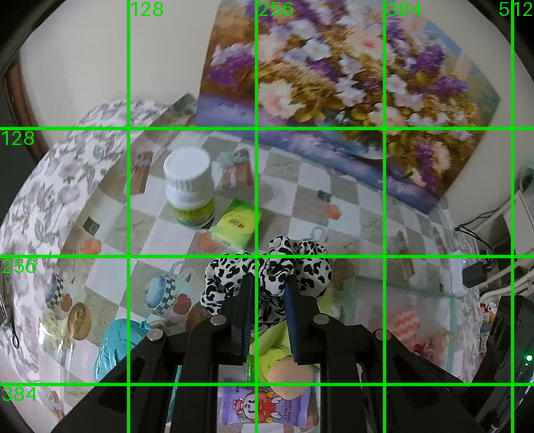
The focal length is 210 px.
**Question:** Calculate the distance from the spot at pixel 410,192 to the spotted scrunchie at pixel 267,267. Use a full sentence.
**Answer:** Taking depth into account, the spot at pixel 410,192 and the spotted scrunchie at pixel 267,267 are 17.1 inches apart.

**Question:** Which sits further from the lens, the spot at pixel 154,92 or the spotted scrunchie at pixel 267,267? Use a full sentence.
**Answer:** Of the spotted scrunchie at pixel 267,267 and the spot at pixel 154,92, the one farther from the camera is the spot at pixel 154,92.

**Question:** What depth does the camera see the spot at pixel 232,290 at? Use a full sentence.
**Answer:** The camera sees the spot at pixel 232,290 at a depth of 4.8 inches.

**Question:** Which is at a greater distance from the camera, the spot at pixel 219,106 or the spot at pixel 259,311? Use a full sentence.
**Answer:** As for the spot at pixel 219,106 and the spot at pixel 259,311, the farther away is the spot at pixel 219,106.

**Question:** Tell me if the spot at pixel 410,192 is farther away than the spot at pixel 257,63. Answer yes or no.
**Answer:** Yes

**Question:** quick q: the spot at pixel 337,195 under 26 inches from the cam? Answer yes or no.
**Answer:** Yes

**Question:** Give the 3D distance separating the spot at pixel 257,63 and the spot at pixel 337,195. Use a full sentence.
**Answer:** The distance separating the spot at pixel 257,63 and the spot at pixel 337,195 is roughly 11.0 inches.

